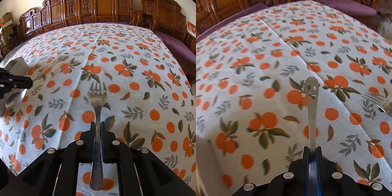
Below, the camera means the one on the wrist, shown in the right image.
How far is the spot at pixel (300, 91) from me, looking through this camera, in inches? 8.3 inches
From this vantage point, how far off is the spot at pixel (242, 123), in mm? 189 millimeters
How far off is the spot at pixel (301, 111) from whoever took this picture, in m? 0.191 meters
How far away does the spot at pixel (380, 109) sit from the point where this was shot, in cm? 17.9 centimeters
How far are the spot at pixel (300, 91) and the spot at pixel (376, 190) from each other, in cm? 17.8 centimeters
